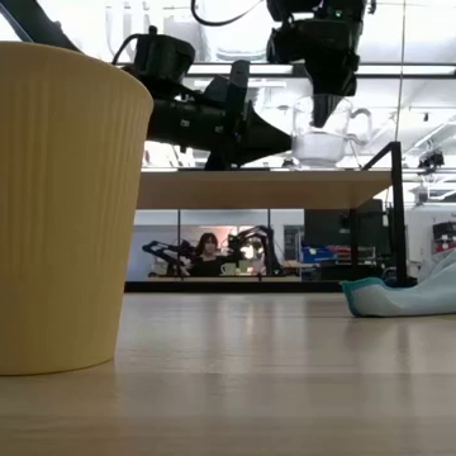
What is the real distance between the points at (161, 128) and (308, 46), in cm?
21.8
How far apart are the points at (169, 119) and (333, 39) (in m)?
0.21
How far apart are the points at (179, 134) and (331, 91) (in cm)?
20.2
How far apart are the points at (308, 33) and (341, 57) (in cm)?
6.6
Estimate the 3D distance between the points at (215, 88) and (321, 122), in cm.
14.4
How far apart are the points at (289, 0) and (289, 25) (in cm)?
6.3
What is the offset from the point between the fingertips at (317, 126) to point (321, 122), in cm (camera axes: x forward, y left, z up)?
-0.8, -0.3, 0.3
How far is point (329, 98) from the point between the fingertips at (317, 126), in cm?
3.8
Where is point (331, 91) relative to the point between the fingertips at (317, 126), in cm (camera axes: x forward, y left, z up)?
-2.2, -1.3, 3.8
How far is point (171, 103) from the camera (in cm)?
50.5
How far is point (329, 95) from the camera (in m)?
0.53
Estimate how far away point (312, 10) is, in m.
0.58
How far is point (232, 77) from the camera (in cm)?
44.3
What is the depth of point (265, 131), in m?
0.52
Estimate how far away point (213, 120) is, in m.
0.50
